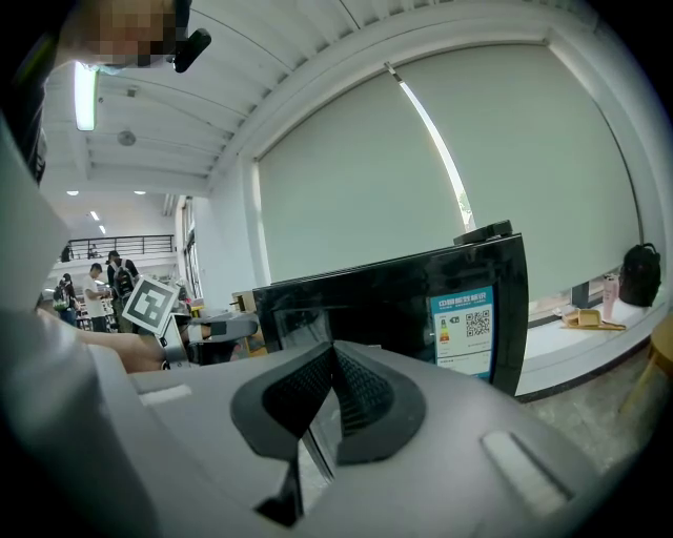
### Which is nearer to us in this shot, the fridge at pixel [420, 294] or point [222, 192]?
The fridge at pixel [420, 294].

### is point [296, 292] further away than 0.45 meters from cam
No.

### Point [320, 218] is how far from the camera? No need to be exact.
1.3 meters.

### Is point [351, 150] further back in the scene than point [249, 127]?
No.

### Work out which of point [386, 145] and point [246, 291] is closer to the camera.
Point [386, 145].

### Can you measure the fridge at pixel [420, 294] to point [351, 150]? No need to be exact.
1.4 meters.

